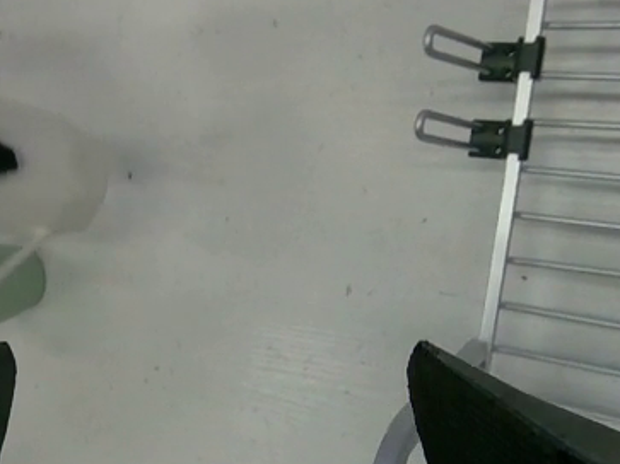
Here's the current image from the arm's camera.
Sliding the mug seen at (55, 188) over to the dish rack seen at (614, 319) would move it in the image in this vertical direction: down.
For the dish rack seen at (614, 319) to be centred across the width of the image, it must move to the left.
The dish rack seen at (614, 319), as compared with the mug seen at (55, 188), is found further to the right in the image.
